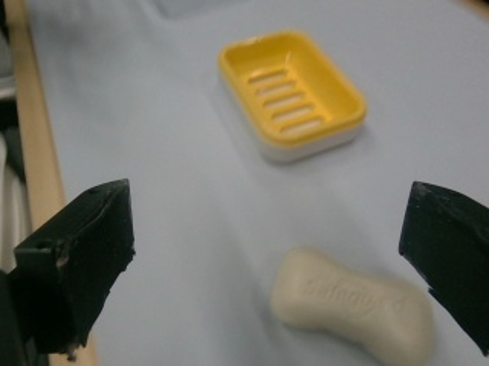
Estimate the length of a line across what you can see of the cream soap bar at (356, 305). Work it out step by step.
True size ≈ 4.0 cm
Edge pixels: (343, 339), (369, 275)
Size in the image = √((369 − 343)² + (339 − 275)²) = 69 px
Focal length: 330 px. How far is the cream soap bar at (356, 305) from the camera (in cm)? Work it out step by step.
Distance = focal length × true size ÷ size in the image = 330 × 4.0 ÷ 69 = 19.1 cm
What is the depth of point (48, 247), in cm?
6.2
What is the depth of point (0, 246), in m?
0.268
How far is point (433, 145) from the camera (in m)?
0.294
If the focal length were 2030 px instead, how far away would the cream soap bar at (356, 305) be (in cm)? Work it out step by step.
Distance = focal length × true size ÷ size in the image = 2030 × 4.0 ÷ 69 = 117.7 cm
